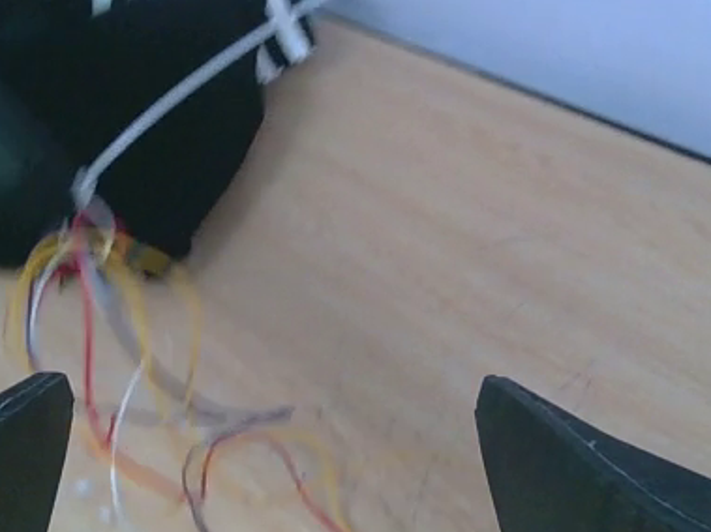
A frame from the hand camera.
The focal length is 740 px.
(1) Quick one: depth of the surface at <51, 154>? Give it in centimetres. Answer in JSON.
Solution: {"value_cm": 22.8}
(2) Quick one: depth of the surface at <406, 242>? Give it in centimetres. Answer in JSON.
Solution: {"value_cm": 54.2}
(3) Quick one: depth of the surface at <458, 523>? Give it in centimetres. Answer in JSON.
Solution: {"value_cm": 39.1}
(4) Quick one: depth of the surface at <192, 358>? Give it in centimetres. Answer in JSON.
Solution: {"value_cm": 47.2}
